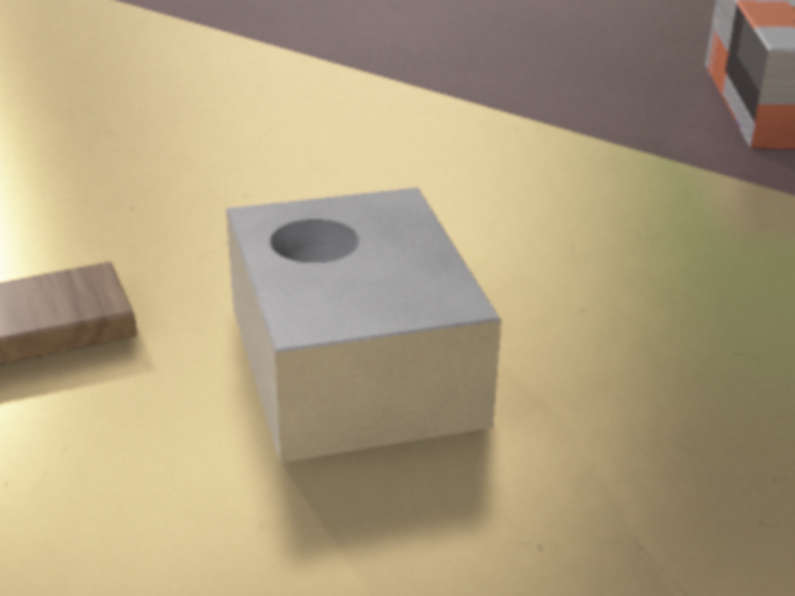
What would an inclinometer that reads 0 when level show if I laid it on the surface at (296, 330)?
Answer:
Roughly 0°.
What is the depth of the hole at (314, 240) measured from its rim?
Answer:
Roughly 7mm.
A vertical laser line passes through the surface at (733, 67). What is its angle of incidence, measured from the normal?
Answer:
Roughly 90°.
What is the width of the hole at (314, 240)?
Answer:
Roughly 21mm.
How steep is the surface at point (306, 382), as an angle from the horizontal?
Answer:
Roughly 90°.
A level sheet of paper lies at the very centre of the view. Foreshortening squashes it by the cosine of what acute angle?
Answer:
Roughly 58°.
